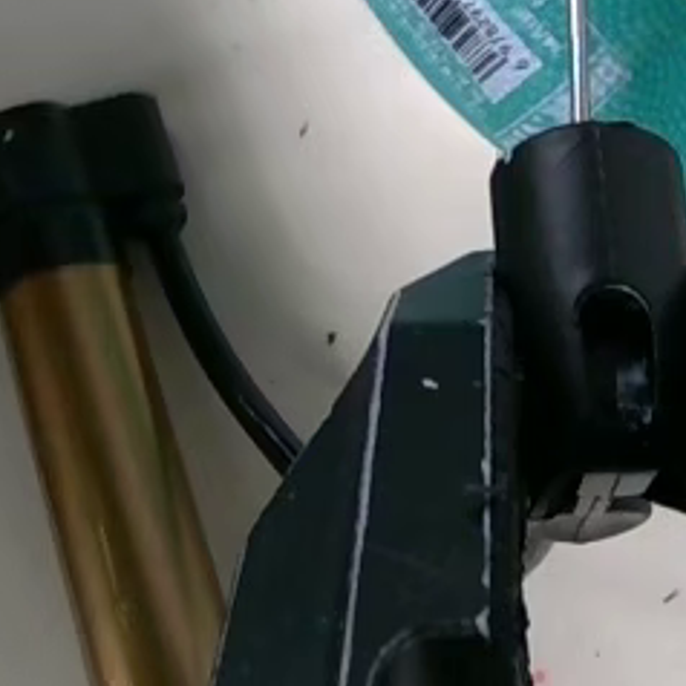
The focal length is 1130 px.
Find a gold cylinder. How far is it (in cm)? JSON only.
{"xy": [116, 485], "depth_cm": 21.9}
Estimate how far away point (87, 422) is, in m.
0.22
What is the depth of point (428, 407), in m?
0.07
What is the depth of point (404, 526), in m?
0.07
